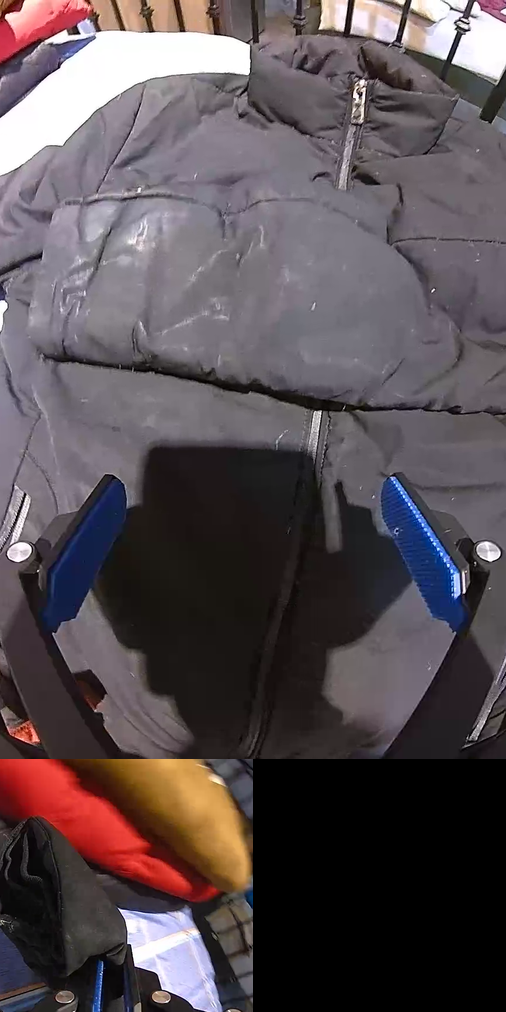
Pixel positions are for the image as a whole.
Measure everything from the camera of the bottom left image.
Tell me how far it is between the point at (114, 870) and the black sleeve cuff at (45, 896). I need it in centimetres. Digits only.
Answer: 23.0
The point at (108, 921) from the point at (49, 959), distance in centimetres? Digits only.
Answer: 3.2
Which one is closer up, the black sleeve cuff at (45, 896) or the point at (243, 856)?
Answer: black sleeve cuff at (45, 896)
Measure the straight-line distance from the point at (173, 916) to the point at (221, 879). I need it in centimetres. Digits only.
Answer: 18.4
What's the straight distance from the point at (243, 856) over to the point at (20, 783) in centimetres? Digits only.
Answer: 34.9
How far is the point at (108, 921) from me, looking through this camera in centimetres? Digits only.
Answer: 10.4
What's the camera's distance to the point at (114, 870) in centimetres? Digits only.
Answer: 32.2
